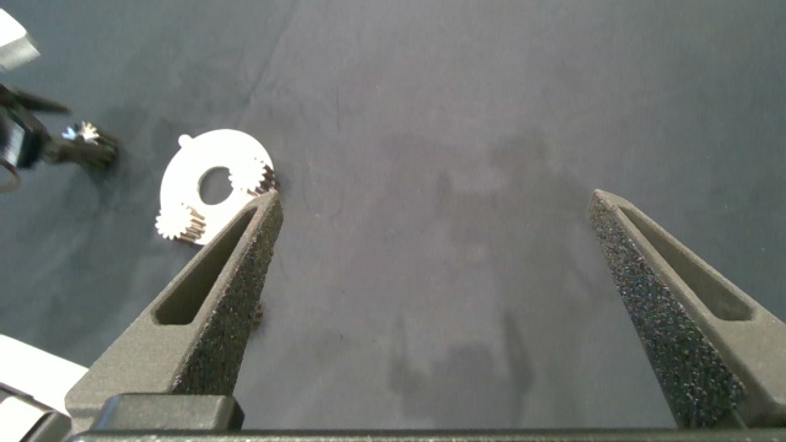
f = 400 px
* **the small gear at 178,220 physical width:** 0.049 m
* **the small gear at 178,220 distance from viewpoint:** 0.423 m
